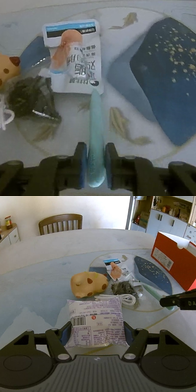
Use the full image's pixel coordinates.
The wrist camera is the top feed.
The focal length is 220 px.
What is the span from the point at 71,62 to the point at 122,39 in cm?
8.1

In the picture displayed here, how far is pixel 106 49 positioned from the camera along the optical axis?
264mm

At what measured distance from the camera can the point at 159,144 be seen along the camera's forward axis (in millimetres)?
184

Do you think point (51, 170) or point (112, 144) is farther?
point (112, 144)

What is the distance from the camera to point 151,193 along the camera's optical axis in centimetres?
6.5

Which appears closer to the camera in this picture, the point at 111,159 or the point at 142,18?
the point at 111,159

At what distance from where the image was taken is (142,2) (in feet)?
1.054

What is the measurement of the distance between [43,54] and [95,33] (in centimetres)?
7.4

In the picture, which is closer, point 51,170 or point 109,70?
point 51,170

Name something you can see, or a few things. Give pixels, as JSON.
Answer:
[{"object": "teal handle", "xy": [96, 130]}]

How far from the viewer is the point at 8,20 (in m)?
0.345

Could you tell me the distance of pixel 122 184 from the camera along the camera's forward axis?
0.094 meters

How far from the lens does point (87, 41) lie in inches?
9.75

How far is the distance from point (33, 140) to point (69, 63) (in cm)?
8.9

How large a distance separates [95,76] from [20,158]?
0.371 feet

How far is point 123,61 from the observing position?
248 mm

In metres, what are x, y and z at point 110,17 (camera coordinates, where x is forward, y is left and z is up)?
(0.305, -0.019, 0.117)

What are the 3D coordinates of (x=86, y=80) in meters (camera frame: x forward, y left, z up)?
(0.222, 0.011, 0.018)
